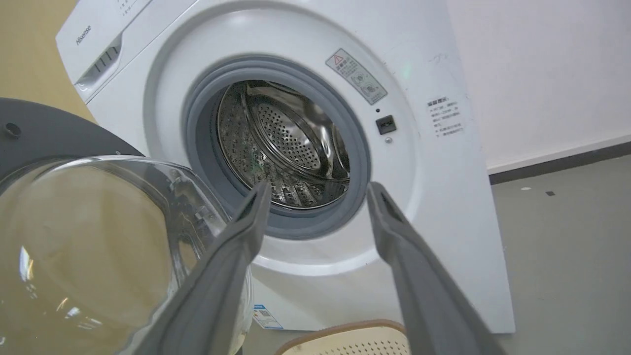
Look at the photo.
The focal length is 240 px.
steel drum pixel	(285,142)
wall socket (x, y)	not found
